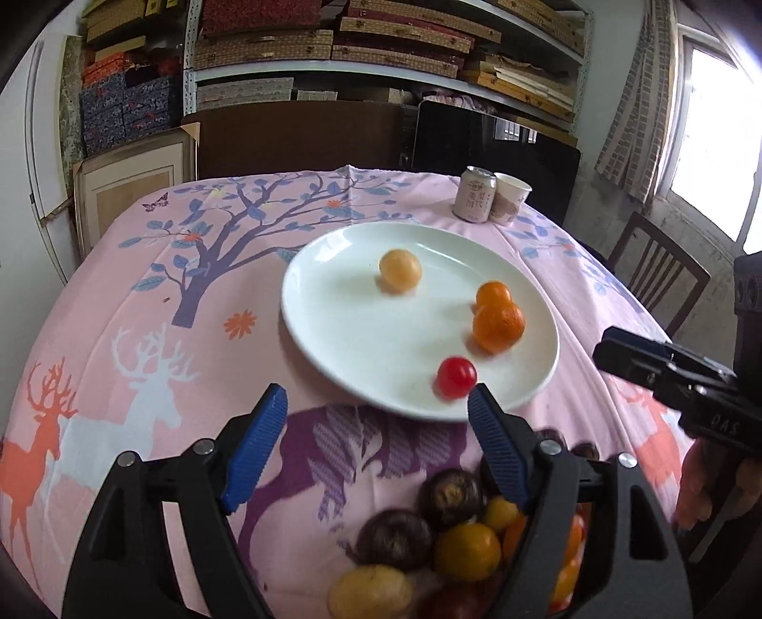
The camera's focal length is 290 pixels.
Operator: For the drink can near (474, 194) and the red tomato near (456, 376) to be equally far from the camera by moving only the drink can near (474, 194), should the drink can near (474, 194) go toward the camera or away from the camera?
Robot: Toward the camera.
Operator: Judging sizes from this photo as if everything were the same distance away, would you overestimate or underestimate the size of the pale yellow round fruit near (400, 271) relative to the paper cup near (511, 199)?
Robot: Overestimate.
